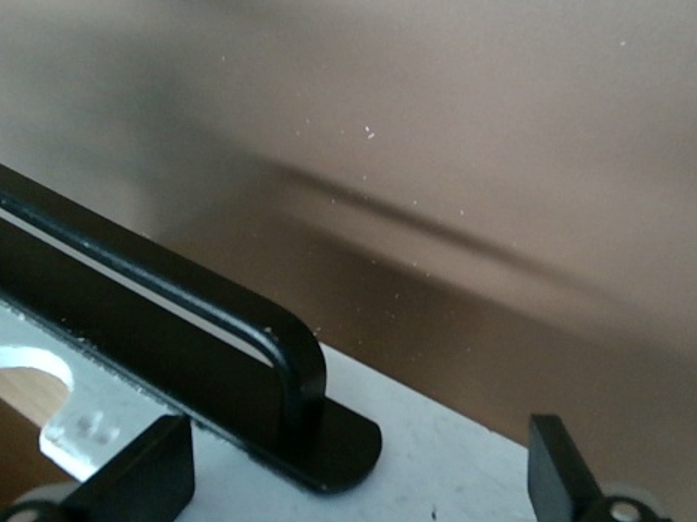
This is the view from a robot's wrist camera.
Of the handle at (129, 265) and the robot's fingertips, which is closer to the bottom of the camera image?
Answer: the robot's fingertips
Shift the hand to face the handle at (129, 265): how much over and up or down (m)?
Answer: 0.063 to the left / 0.047 up
